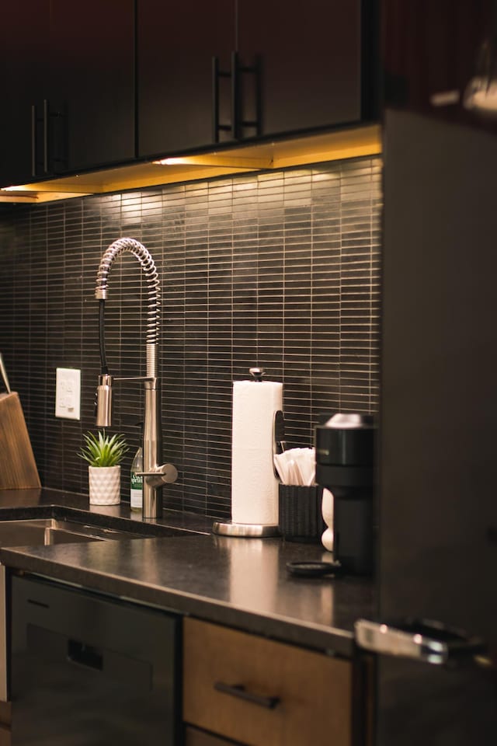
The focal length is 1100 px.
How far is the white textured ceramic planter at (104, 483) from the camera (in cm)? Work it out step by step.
Opposite edges: (104, 466), (104, 506)
True span ≈ 10.9 cm
Apparent span = 506 − 466 = 40 px
Depth = focal length × true span / apparent span = 1100 × 10.9 / 40 = 299.8 cm
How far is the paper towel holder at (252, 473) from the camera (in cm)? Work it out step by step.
Opposite edges: (252, 391), (245, 537)
True span ≈ 32.1 cm
Apparent span = √((252 − 245)² + (537 − 391)²) = 146 px
Depth = focal length × true span / apparent span = 1100 × 32.1 / 146 = 241.8 cm
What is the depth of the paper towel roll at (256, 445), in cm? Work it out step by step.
Opposite edges: (257, 381), (255, 525)
True span ≈ 31.6 cm
Apparent span = √((257 − 255)² + (525 − 381)²) = 144 px
Depth = focal length × true span / apparent span = 1100 × 31.6 / 144 = 241.4 cm
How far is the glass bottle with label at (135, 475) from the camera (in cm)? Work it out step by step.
Opposite edges: (138, 447), (138, 511)
True span ≈ 16.5 cm
Apparent span = 511 − 447 = 64 px
Depth = focal length × true span / apparent span = 1100 × 16.5 / 64 = 283.6 cm
